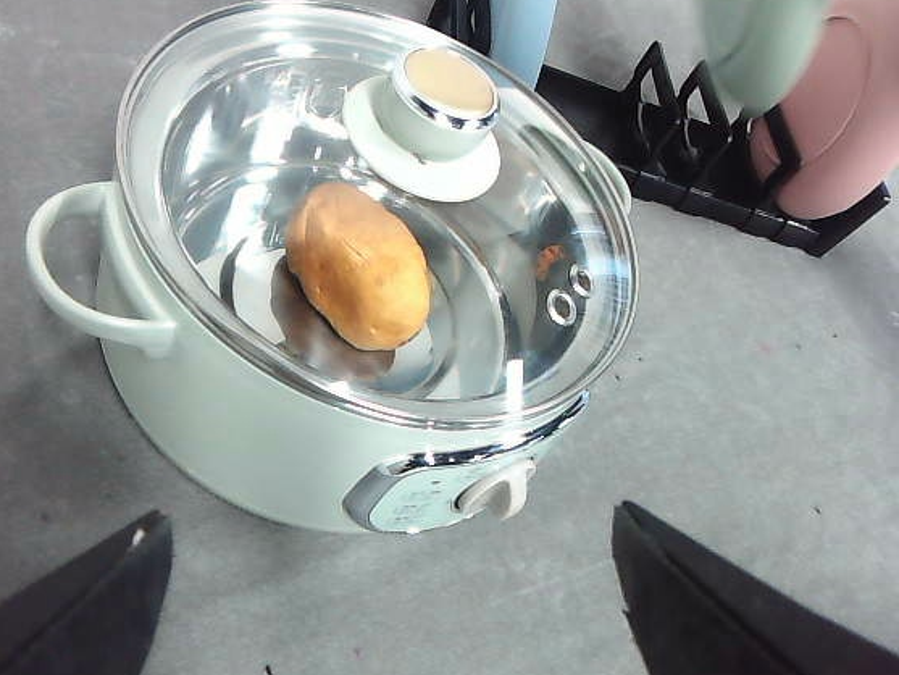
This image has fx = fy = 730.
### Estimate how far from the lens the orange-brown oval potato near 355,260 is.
around 13.9 in

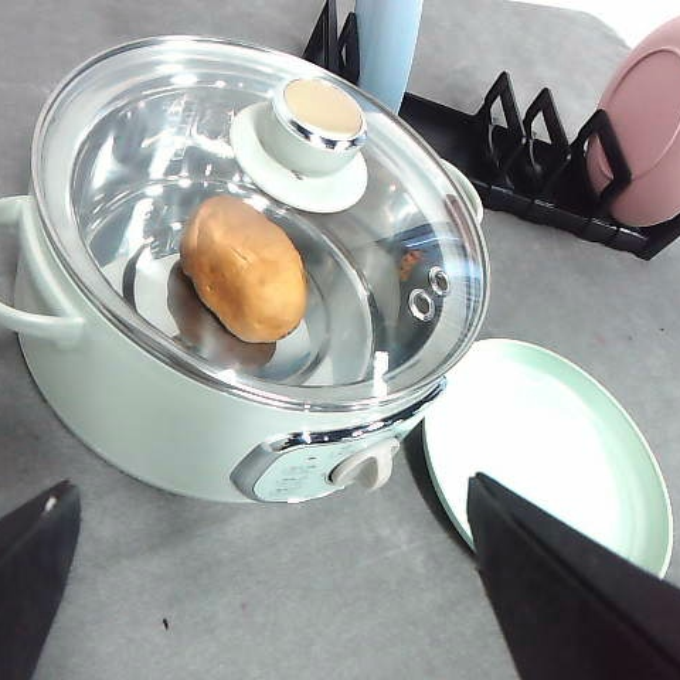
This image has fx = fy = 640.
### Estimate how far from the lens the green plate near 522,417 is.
around 20.0 in

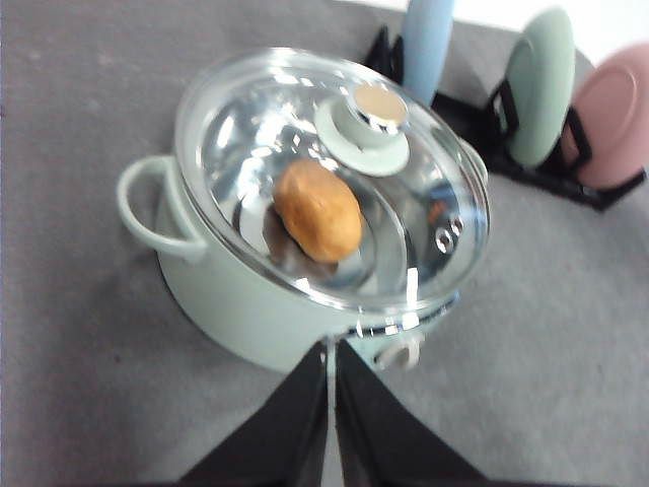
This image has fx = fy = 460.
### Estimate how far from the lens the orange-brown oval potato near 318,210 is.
around 14.2 in

